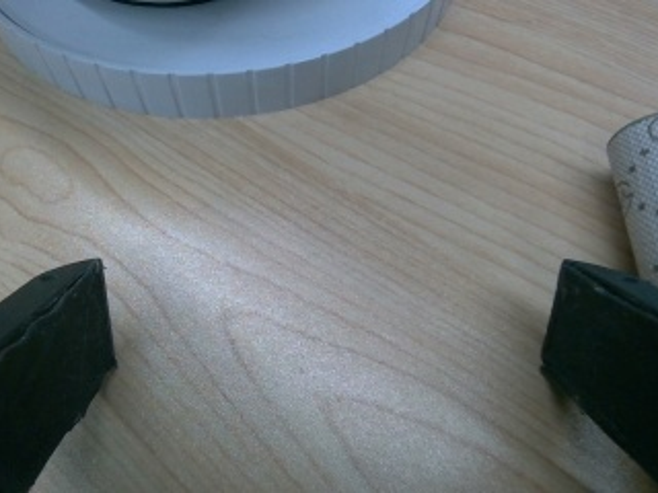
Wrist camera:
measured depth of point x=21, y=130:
11.7 centimetres
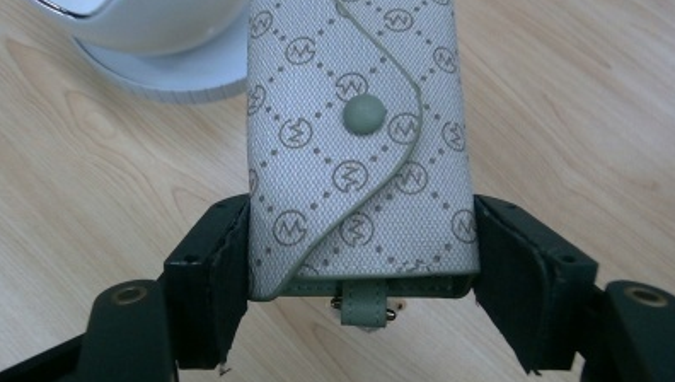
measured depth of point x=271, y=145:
8.7 centimetres
